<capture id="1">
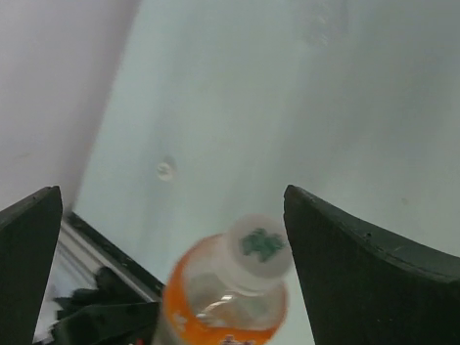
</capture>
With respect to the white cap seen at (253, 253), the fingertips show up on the left side of the frame.
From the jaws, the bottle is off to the right as seen in the photo.
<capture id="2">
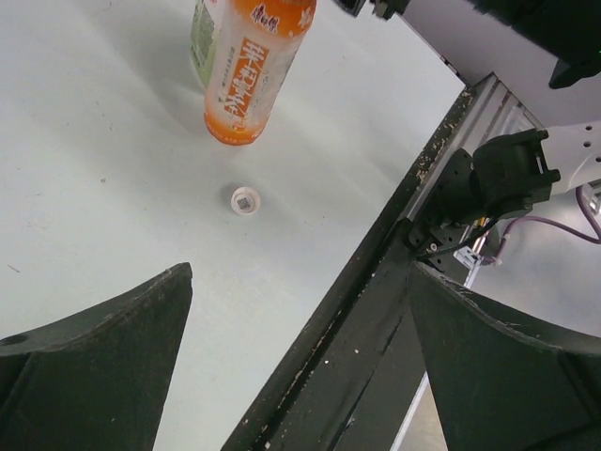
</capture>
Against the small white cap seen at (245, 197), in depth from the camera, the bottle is closer.
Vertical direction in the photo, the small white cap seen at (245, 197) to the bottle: up.
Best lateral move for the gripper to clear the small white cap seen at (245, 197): right.
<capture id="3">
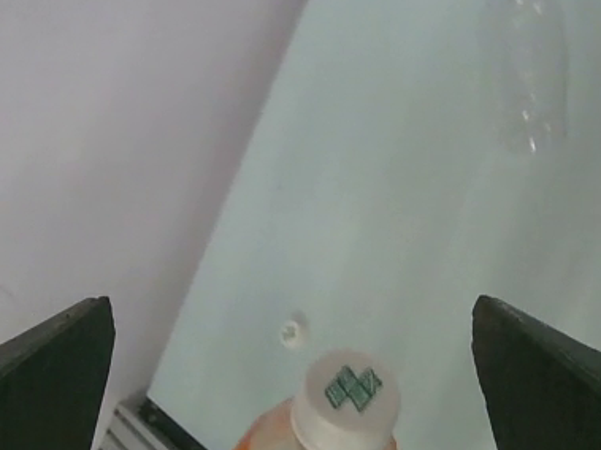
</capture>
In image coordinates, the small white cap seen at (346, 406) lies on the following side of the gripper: right.
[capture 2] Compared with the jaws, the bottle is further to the left in the image.
